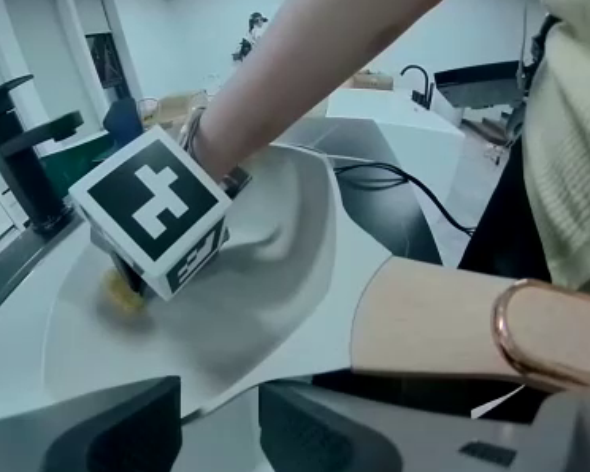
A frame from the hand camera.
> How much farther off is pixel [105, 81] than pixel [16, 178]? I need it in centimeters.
226.5 cm
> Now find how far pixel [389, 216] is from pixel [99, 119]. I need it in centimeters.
370.0 cm
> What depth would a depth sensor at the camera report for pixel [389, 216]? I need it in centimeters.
23.0 cm
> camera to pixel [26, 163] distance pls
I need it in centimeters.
15.6 cm
